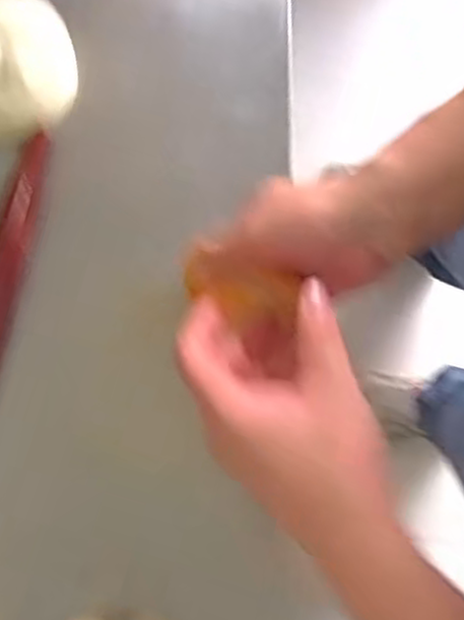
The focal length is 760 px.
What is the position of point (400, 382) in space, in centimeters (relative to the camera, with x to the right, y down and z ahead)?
(31.0, 12.6, 146.6)

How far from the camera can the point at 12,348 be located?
676 millimetres

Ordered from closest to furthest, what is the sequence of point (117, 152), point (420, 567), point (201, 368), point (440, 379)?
point (420, 567) → point (201, 368) → point (117, 152) → point (440, 379)

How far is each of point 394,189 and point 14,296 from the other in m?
0.375

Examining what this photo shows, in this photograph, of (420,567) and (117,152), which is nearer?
(420,567)

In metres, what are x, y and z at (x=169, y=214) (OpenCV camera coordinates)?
(-0.058, -0.088, 0.697)

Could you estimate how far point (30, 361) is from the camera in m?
0.683

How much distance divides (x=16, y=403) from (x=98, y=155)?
0.736 feet

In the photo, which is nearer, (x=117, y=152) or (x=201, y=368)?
(x=201, y=368)

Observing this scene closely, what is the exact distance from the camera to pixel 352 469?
422mm

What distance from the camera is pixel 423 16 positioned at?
5.838 ft

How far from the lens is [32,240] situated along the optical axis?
671 millimetres

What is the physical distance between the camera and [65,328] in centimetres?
69.6

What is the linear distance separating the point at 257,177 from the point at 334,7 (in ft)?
4.027

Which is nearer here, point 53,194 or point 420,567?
point 420,567

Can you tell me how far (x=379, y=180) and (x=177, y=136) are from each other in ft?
0.890

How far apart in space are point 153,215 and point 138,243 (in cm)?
2.9

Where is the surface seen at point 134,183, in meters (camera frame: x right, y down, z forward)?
(-0.088, -0.114, 0.678)

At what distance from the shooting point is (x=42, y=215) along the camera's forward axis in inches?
26.32

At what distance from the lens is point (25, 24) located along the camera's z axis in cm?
58.6

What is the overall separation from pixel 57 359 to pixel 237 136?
253 mm

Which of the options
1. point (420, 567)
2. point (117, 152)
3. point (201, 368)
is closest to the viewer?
point (420, 567)

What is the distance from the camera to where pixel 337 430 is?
16.85 inches
